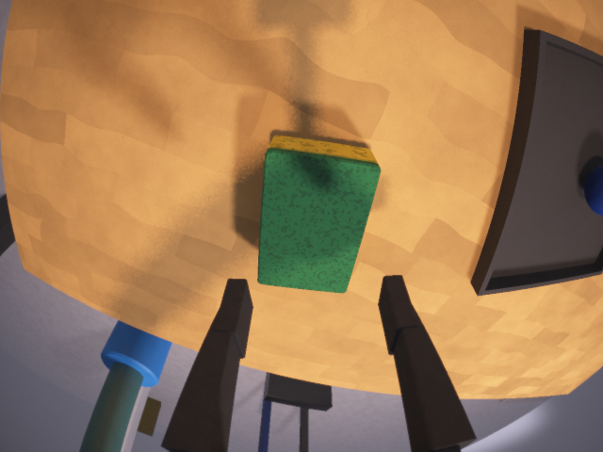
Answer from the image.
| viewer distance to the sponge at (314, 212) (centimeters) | 16.7 |
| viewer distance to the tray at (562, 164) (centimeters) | 16.6 |
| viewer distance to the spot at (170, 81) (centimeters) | 15.7 |
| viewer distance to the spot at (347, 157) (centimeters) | 15.7 |
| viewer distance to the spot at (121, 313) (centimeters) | 28.3 |
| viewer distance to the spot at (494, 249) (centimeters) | 19.8 |
